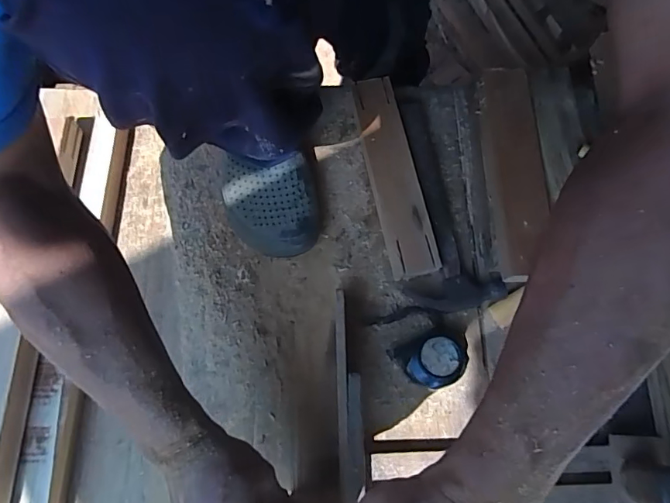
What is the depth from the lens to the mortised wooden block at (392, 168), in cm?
54.5
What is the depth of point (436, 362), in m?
0.460
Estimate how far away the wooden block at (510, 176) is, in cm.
51.5
